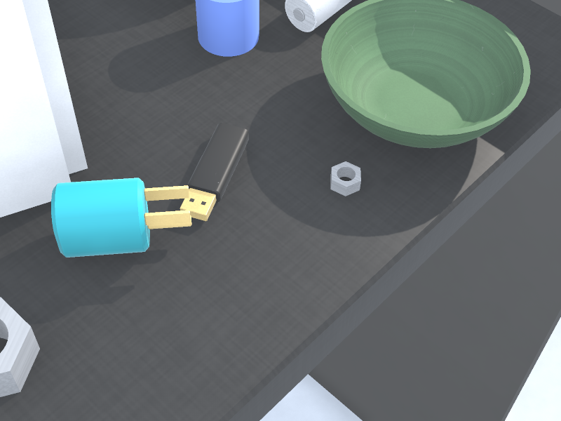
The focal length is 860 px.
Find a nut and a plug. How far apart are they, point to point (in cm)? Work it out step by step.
Nut: pixel (348, 172), depth ≈ 38.2 cm
Plug: pixel (111, 215), depth ≈ 33.2 cm
Gap across the image ≈ 9.8 cm
Depth gap = 38.2 − 33.2 = 5.0 cm
Straight-line distance = √(gap across the image² + depth gap²) = √(9.8² + 5.0²) = 11.0 cm
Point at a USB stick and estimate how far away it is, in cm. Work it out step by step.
Position in the image: (214, 170)
Opposite edges: (198, 163), (230, 179)
Size in the image = √((230 − 198)² + (179 − 163)²) = 36 px
True size ≈ 1.6 cm
Distance = focal length × true size / size in the image = 860 × 1.6 / 36 = 38.2 cm
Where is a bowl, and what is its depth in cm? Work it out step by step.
Position in the image: (425, 70)
Opposite edges: (325, 74), (529, 74)
Size in the image = 529 − 325 = 204 px
True size ≈ 9.2 cm
Distance = focal length × true size / size in the image = 860 × 9.2 / 204 = 38.8 cm
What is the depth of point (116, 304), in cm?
34.1
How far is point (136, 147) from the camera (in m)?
0.392
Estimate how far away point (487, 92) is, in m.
0.405
